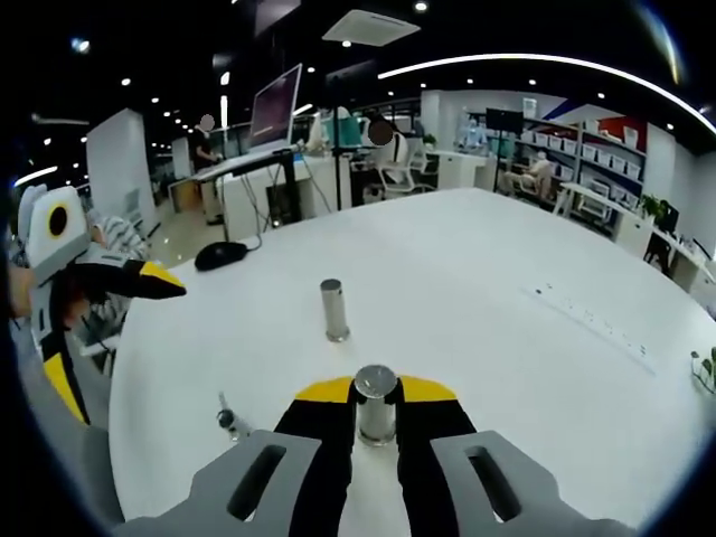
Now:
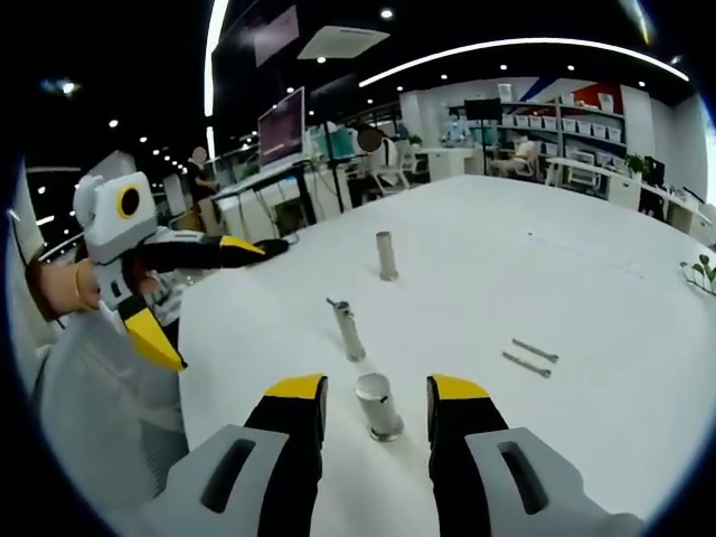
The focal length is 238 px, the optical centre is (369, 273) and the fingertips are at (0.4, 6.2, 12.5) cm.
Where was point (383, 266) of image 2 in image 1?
[329, 324]
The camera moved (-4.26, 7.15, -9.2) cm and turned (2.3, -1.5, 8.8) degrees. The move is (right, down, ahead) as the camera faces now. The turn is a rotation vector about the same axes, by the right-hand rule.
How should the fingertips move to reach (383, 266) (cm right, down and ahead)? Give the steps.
Same point in image 1: (329, 324)
Lens distortion: small
Corrected for the turn = (329, 324) rotated by (-2.3, 1.5, -8.8) degrees = (344, 339)
Disparity in y = 339 - 266 = 73 px
Pixels from centre = 339 - 273 = 66 px
Depth = (focal length × move down - pixels from centre × move ahead) / disparity = (238 × 7.15 - 66 × (-9.2)) / 73 = (1701.7 - (-607.2)) / 73 = 2308.9 / 73 = 31.6 cm
Right of the camera = (x - centre x) × depth / focal length = (383 - 369) × 31.6 / 238 = 1.9 cm
Down from the camera = (y - centre y) × depth / focal length = (266 - 273) × 31.6 / 238 = -0.9 cm
From the fingertips = (right, down, depth) - fingertips = (1.9, -0.9, 31.6) - (0.4, 6.2, 12.5) = (1.5, -7.1, 19.1) cm
Is that point where the fingertips would close? no
